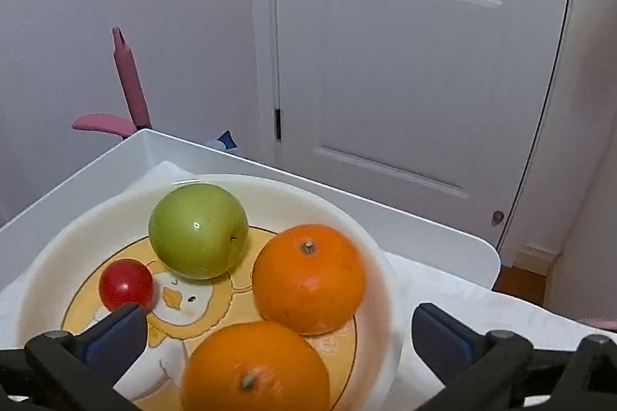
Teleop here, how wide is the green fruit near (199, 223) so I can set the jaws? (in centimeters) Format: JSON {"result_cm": 5.3}
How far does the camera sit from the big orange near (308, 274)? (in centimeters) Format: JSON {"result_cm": 20.6}
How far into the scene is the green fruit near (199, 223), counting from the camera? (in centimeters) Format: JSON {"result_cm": 22.8}
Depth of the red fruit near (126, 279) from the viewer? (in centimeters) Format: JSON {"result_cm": 22.3}
